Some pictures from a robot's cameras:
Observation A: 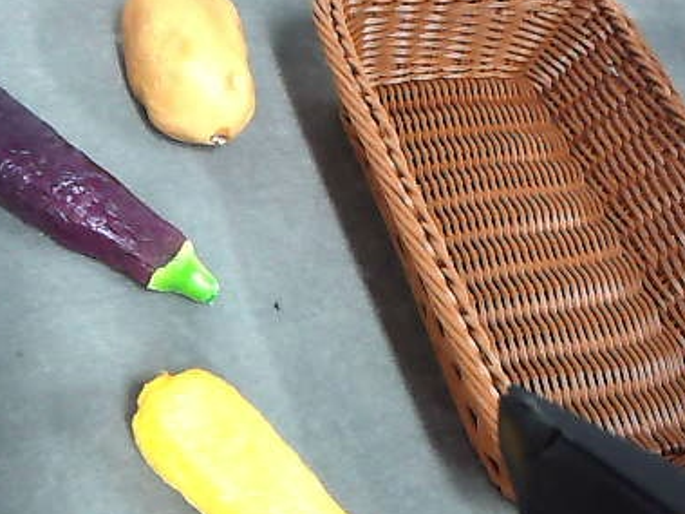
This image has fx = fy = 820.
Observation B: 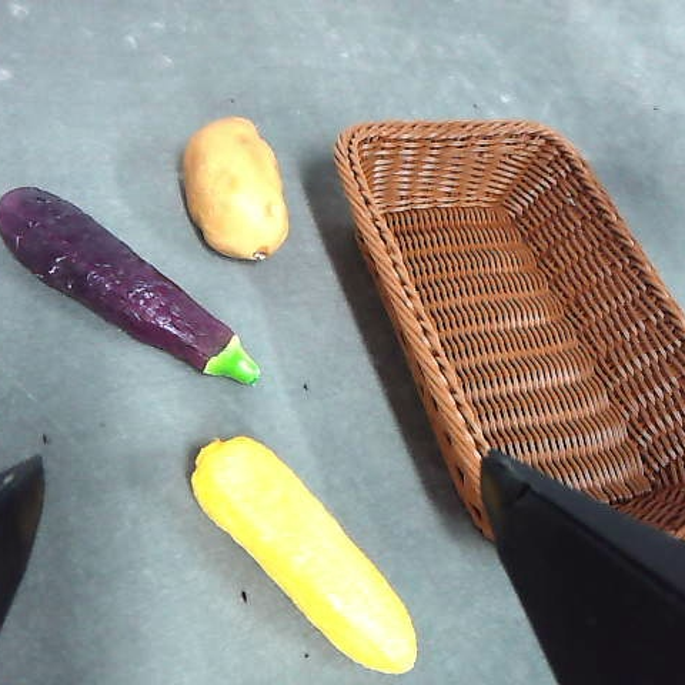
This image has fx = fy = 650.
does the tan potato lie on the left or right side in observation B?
left
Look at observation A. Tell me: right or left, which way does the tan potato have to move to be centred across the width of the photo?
right
